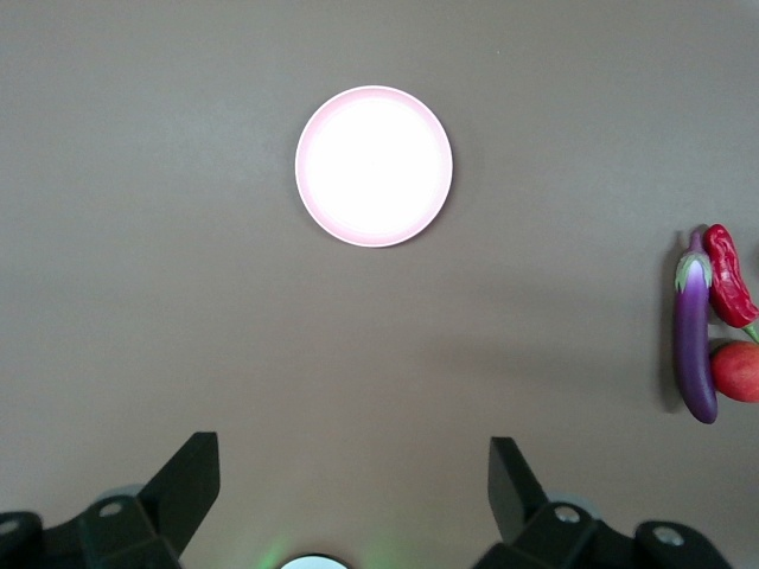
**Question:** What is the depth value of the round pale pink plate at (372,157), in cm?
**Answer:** 59.6 centimeters

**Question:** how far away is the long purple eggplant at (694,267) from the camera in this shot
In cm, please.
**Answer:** 57.4 centimeters

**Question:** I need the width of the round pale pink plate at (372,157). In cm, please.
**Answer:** 19.7 centimeters

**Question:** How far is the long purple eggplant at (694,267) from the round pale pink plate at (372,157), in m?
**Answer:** 0.430 meters

